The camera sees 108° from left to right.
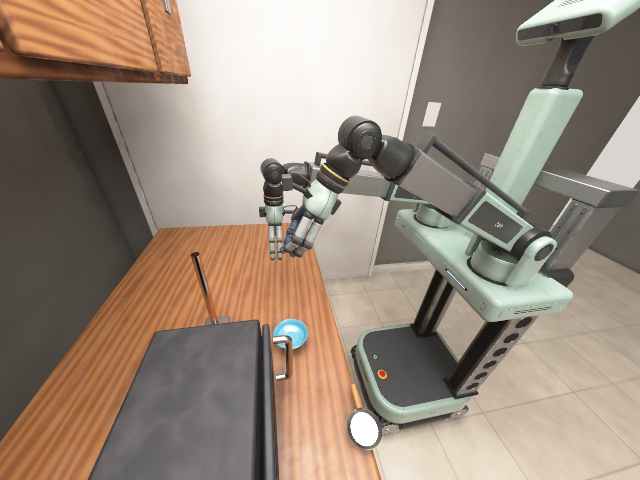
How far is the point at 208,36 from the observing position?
117.5 cm

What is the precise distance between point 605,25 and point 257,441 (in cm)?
101.2

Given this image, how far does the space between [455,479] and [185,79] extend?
2.118 meters

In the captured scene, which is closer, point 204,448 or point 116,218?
point 204,448

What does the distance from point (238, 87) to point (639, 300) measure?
3910 millimetres

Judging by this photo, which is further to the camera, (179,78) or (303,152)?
(303,152)

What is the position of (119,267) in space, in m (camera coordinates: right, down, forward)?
(-1.417, 0.194, 1.654)

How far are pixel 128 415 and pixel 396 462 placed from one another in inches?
53.15

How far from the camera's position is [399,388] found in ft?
3.952

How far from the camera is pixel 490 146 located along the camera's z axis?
186.9 centimetres

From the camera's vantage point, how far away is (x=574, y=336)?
1850 millimetres

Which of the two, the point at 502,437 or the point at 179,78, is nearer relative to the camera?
the point at 179,78

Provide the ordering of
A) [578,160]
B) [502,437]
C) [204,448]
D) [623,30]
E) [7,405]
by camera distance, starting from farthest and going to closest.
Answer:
[578,160] → [623,30] → [502,437] → [7,405] → [204,448]

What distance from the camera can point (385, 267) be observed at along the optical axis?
2.341m

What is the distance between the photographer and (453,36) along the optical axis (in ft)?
4.664

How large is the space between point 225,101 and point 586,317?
3270mm

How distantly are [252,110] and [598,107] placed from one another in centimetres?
267.5

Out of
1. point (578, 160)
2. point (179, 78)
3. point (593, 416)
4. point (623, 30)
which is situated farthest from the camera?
point (578, 160)

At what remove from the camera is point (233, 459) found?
30.4 cm

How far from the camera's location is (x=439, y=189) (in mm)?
468

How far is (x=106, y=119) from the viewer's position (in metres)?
1.324

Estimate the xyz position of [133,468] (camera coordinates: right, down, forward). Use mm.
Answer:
(-233, 285, 292)

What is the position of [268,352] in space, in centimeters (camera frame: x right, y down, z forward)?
(-9.8, 21.4, 44.5)
